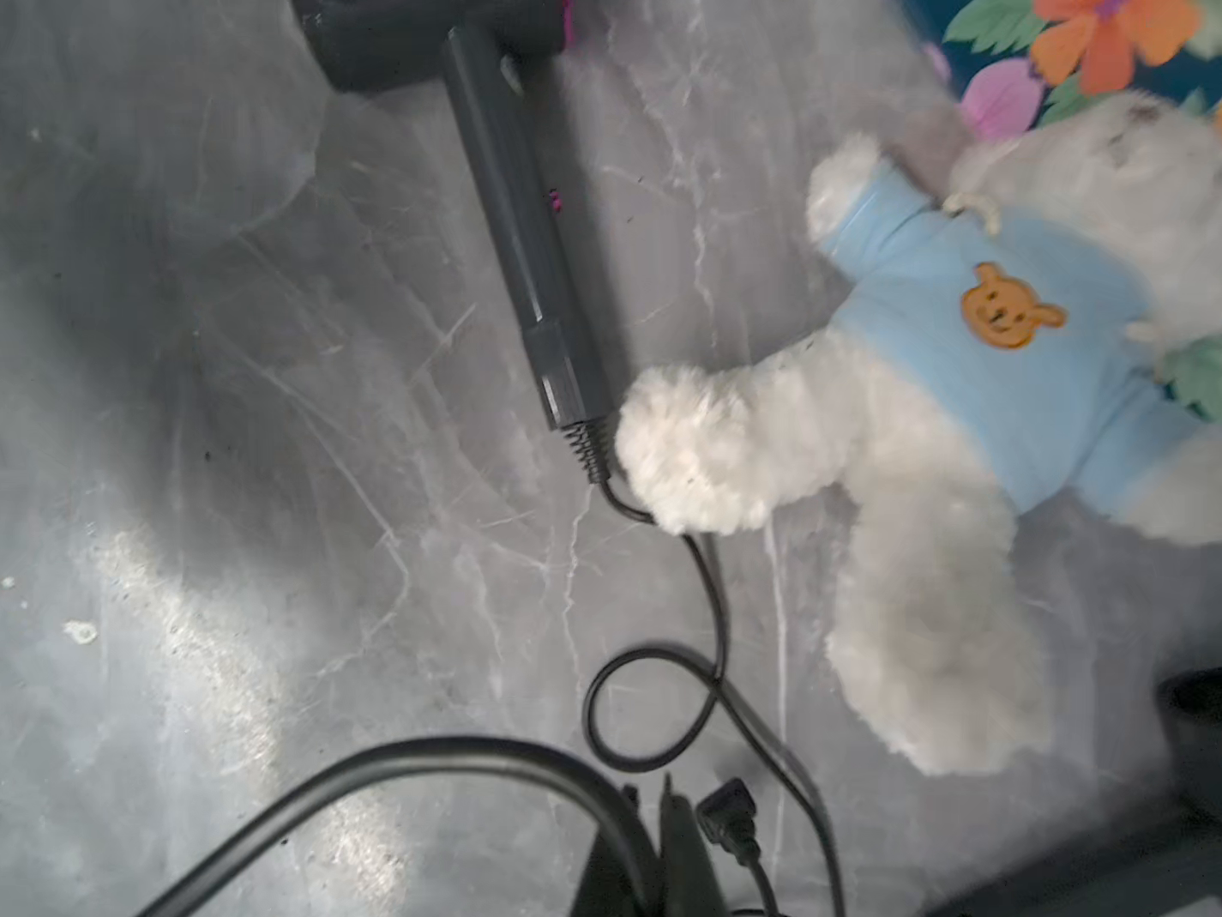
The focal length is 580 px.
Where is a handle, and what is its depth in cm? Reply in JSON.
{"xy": [561, 348], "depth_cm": 26.6}
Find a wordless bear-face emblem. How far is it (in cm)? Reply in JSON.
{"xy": [1007, 312], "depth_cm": 23.8}
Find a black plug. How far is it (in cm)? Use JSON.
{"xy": [726, 812], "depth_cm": 29.1}
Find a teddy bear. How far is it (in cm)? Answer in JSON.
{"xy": [972, 395], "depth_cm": 23.3}
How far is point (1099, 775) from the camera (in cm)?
33.7
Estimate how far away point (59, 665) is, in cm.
26.2
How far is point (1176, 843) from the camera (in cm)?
30.1
